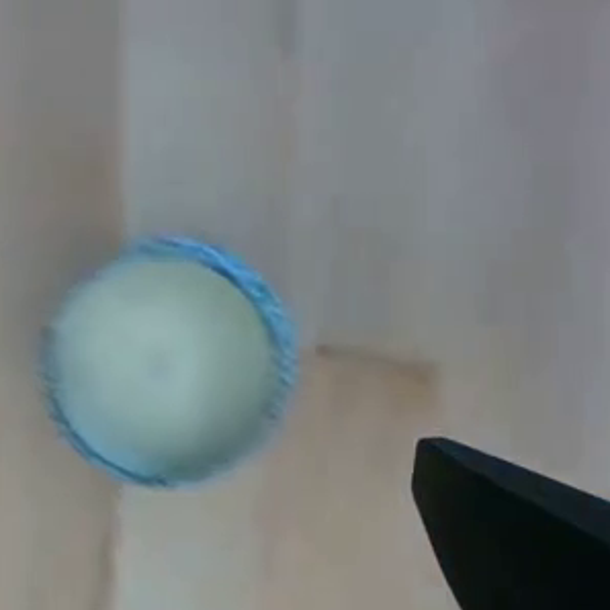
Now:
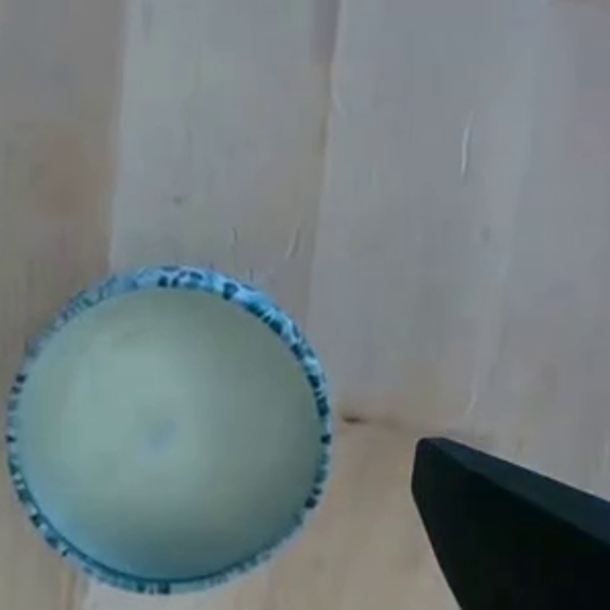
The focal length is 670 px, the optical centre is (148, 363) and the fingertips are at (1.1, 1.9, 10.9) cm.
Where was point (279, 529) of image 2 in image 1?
[250, 434]
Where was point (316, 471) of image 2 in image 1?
[275, 389]
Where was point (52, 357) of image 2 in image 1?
[76, 316]
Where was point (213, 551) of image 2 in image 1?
[205, 456]
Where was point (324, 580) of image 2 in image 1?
[301, 482]
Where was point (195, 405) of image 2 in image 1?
[185, 347]
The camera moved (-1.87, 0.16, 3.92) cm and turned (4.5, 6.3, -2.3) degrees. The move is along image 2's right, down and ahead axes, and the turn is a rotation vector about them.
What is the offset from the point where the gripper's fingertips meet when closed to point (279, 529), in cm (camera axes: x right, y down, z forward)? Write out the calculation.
In image 1: (250, 434)
Lens distortion: small
Corrected for the turn = (250, 434) rotated by (-4.5, -6.3, 2.3) degrees = (172, 489)
Shift in x = 172 - 279 = -107 px
Pixels from centre = 172 - 148 = 24 px
Depth = (focal length * move right - pixels from centre * move ahead) / shift = (670 * (-1.87) - 24 * 3.92) / (-107) = (-1252.9 - 94.08) / (-107) = -1346.98 / (-107) = 12.6 cm
Right of the camera = (x - centre x) * depth / focal length = (279 - 148) * 12.6 / 670 = 2.5 cm
Down from the camera = (y - centre y) * depth / focal length = (529 - 363) * 12.6 / 670 = 3.1 cm
Offset = (right, down, depth) - fingertips = (2.5, 3.1, 12.6) - (1.1, 1.9, 10.9) = (1.4, 1.2, 1.7) cm
Between the fingers? maybe
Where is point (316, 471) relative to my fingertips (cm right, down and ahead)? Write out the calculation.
In image 1: (275, 389)
Lens distortion: small
Corrected for the turn = (275, 389) rotated by (-4.5, -6.3, 2.3) degrees = (198, 445)
Shift in x = 198 - 316 = -118 px
Pixels from centre = 198 - 148 = 50 px
Depth = (focal length * move right - pixels from centre * move ahead) / shift = (670 * (-1.87) - 50 * 3.92) / (-118) = (-1252.9 - 196) / (-118) = -1448.9 / (-118) = 12.3 cm
Right of the camera = (x - centre x) * depth / focal length = (316 - 148) * 12.3 / 670 = 3.1 cm
Down from the camera = (y - centre y) * depth / focal length = (471 - 363) * 12.3 / 670 = 2.0 cm
Offset = (right, down, depth) - fingertips = (3.1, 2.0, 12.3) - (1.1, 1.9, 10.9) = (2.0, 0.1, 1.4) cm
Between the fingers? maybe
